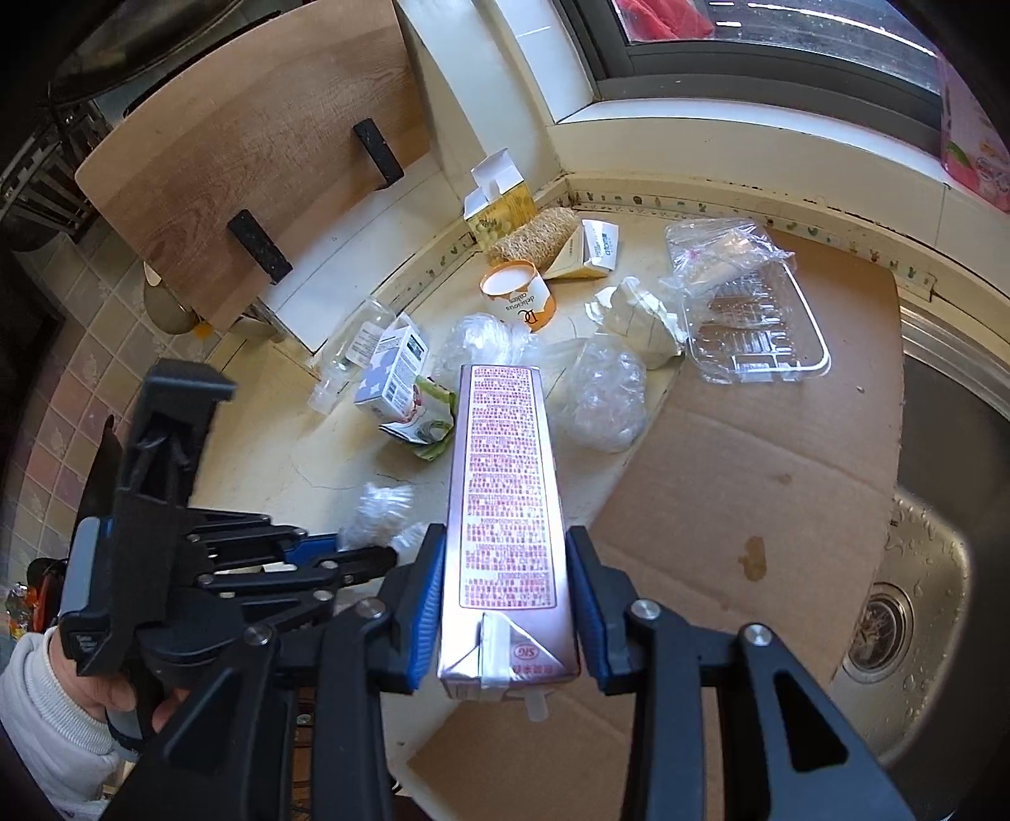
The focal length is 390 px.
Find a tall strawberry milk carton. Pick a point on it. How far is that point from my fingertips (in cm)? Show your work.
Where the fingertips would meet: pixel (509, 540), depth ≈ 12.9 cm
Tall strawberry milk carton: pixel (502, 474), depth ≈ 12.6 cm
Forward = object depth - fingertip depth = 12.6 - 12.9 = -0.3 cm
Right of the fingertips ≈ -0.2 cm
Down from the fingertips ≈ -2.3 cm
Straight-line distance = √(forward² + right² + down²) = √((-0.3)² + (-0.2)² + (-2.3)²) = 2.3 cm
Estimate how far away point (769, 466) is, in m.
0.177
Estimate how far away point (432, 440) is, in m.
0.289
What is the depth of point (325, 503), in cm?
31.1
